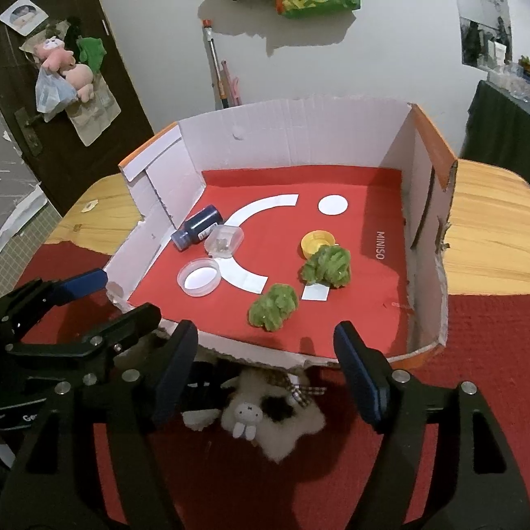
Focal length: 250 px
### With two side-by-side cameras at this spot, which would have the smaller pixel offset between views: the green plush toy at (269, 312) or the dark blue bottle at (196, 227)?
the dark blue bottle

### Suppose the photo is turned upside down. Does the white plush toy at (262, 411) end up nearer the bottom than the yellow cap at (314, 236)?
no

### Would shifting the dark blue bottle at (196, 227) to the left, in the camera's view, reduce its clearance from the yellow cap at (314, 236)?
no

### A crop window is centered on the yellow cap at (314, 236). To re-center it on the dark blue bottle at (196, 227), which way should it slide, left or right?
left

